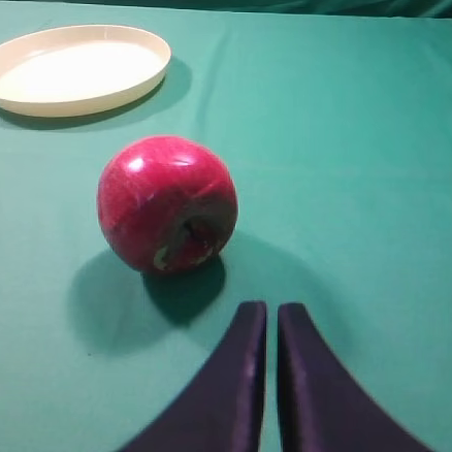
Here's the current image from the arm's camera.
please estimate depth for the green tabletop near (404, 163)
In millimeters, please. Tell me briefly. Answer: Approximately 404 mm.
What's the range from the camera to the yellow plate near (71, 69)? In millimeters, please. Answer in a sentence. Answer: Its depth is about 534 mm.
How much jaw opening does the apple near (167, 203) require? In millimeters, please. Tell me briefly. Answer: Just about 77 mm.
